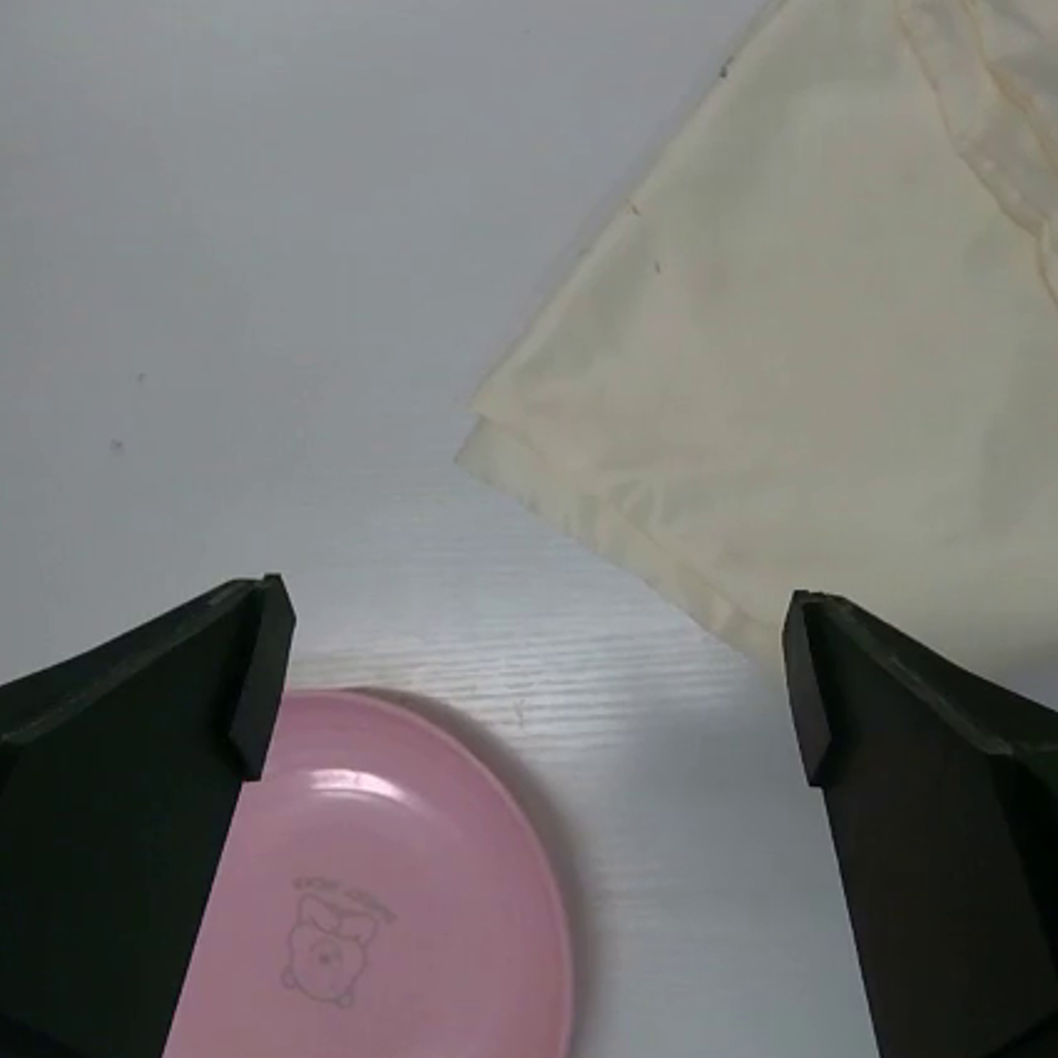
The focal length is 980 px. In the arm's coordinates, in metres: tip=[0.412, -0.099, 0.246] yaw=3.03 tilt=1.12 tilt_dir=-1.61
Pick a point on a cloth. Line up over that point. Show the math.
Cloth: at (919, 319)
Spot straight below the gripper: (654, 684)
Error right in the picture ~ 0.105 m
Error up in the picture ~ 0.137 m
Picture right, in the arm's axes = (cos(yaw), sin(yaw)) = (cos(3.03), sin(3.03)) = (-0.994, 0.111)
Picture up, in the arm's axes = (-sin(yaw), cos(yaw)) = (-0.111, -0.994)
Move = error right * picture right + error up * picture up = 0.105 * (-0.994, 0.111) + 0.137 * (-0.111, -0.994) = (-0.120, -0.125) m
New position = tip + move = (0.412, -0.099) + (-0.120, -0.125) = (0.292, -0.224) m
Distance to move = sqrt((-0.120)**2 + (-0.125)**2) = 0.173 m
Lined up to begin with (within 0.02 m)? 0.173 >= 0.02, so no
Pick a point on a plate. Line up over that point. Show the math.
Plate: at (397, 917)
Spot straight below the gripper: (654, 684)
Error right in the picture ~ -0.099 m
Error up in the picture ~ -0.088 m
Picture right, in the arm's axes = (cos(yaw), sin(yaw)) = (cos(3.03), sin(3.03)) = (-0.994, 0.111)
Picture up, in the arm's axes = (-sin(yaw), cos(yaw)) = (-0.111, -0.994)
Move = error right * picture right + error up * picture up = -0.099 * (-0.994, 0.111) + (-0.088) * (-0.111, -0.994) = (0.108, 0.076) m
New position = tip + move = (0.412, -0.099) + (0.108, 0.076) = (0.520, -0.023) m
Distance to move = sqrt(0.108**2 + 0.076**2) = 0.132 m
Lined up to begin with (within 0.02 m)? 0.132 >= 0.02, so no
